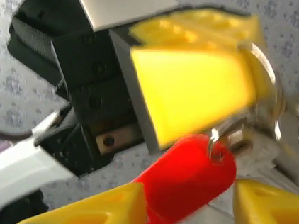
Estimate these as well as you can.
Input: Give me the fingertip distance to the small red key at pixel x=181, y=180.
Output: Distance from the claw tips to the small red key at pixel x=181, y=180 is estimated at 0.7 cm.
